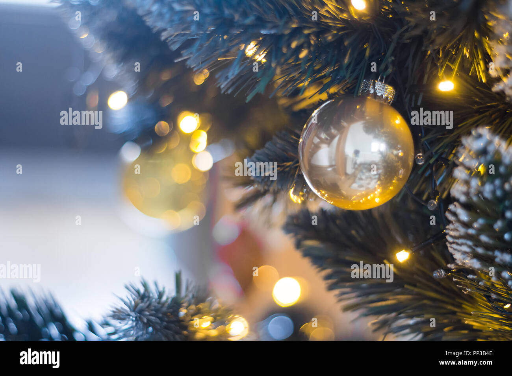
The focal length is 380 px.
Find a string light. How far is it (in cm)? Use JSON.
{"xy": [419, 247], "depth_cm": 21.3}
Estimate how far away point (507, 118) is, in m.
0.194
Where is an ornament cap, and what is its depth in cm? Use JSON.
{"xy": [377, 90], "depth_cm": 20.1}
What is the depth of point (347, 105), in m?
0.189
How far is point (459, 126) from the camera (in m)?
0.206
